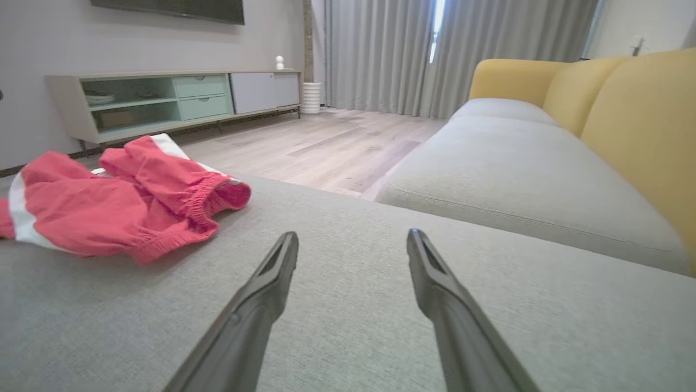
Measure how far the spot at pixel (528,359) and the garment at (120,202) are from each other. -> Best guess: 39.6 centimetres.
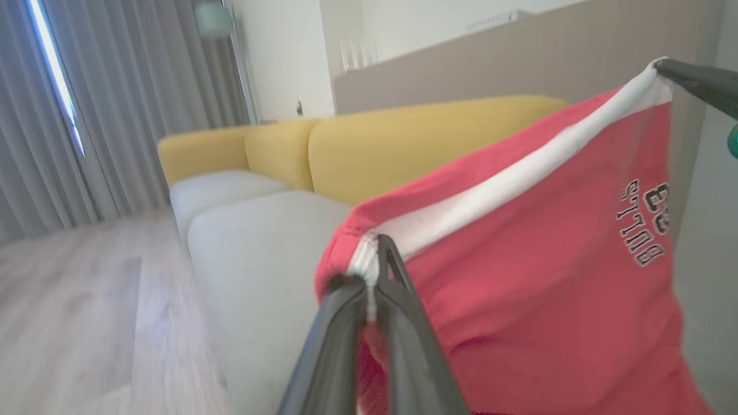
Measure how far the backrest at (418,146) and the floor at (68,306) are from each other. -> Best guess: 171.0 centimetres.
